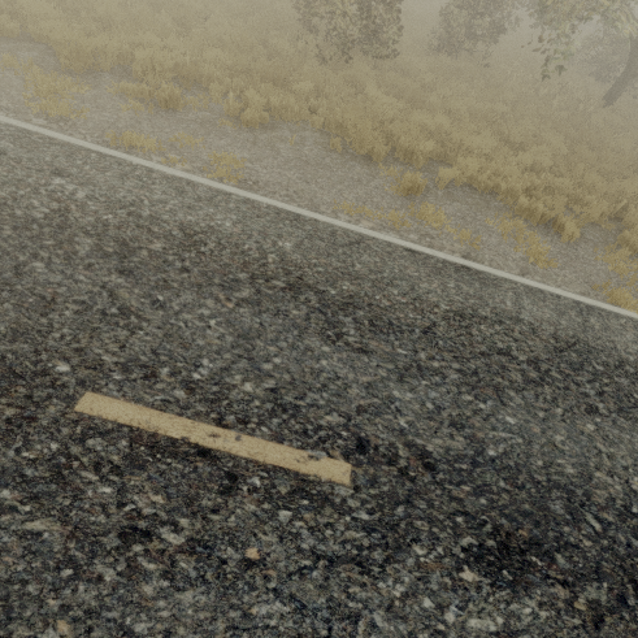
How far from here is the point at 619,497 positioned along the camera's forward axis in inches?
152

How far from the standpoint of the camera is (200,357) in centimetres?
394

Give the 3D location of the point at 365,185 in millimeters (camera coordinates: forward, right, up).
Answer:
(7246, 857, 2405)

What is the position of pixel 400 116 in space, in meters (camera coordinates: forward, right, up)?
(9.42, 1.96, 4.80)

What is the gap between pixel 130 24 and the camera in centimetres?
902

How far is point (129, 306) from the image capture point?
416 centimetres

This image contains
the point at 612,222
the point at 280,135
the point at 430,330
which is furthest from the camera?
the point at 612,222

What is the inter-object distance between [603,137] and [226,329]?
13.2 m

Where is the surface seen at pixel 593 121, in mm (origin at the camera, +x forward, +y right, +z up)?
(12654, 8992, 6468)

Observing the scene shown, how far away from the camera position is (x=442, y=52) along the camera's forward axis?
13.3 m

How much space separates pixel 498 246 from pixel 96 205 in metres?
5.99

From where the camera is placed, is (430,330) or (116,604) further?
(430,330)

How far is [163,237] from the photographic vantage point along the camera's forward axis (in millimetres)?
4936

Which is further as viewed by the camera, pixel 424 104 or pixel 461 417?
pixel 424 104

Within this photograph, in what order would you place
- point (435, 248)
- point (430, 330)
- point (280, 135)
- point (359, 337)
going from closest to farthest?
1. point (359, 337)
2. point (430, 330)
3. point (435, 248)
4. point (280, 135)

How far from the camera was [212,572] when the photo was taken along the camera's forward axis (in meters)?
2.91

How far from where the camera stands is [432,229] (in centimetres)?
676

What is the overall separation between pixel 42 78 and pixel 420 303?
7.05m

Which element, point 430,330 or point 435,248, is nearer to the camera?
point 430,330

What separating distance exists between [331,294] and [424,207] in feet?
9.92

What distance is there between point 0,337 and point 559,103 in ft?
51.5

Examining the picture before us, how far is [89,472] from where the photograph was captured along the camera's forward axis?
3.15 metres

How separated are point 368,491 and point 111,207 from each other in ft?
14.2
